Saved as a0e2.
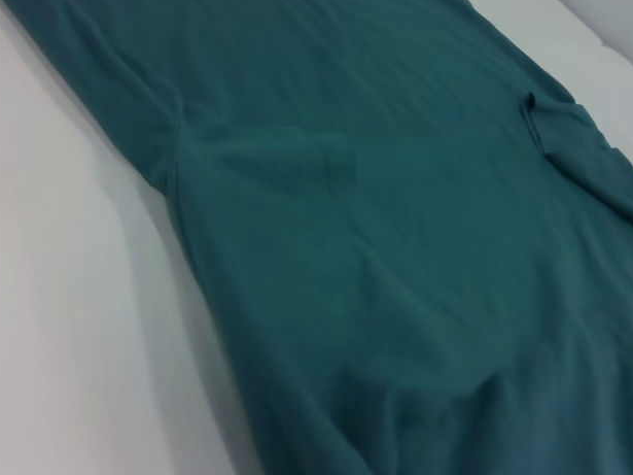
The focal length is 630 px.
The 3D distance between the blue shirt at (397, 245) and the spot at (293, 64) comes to six inches.
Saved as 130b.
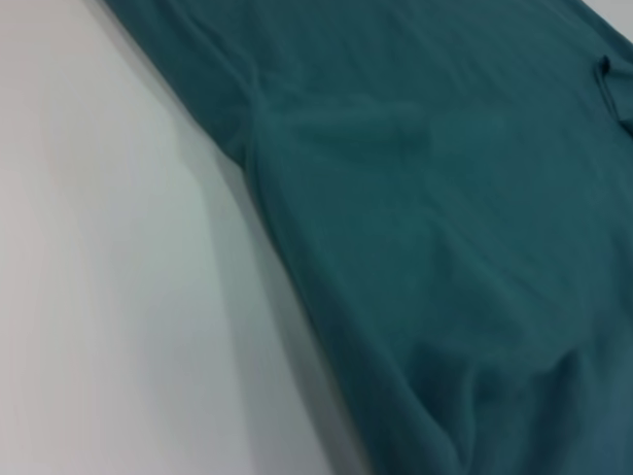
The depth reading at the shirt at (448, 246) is twelve inches.
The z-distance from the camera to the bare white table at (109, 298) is nine inches.
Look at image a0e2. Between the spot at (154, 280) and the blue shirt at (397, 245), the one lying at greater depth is the blue shirt at (397, 245).
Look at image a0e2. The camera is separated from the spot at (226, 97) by fourteen inches.
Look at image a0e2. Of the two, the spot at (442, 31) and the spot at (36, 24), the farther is the spot at (442, 31).
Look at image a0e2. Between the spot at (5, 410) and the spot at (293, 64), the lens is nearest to the spot at (5, 410).
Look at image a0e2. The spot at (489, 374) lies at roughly twelve inches from the camera.
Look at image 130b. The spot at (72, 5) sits twelve inches from the camera.
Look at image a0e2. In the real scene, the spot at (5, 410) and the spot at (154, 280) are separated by three inches, point to point.
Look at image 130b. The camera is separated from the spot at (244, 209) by eleven inches.
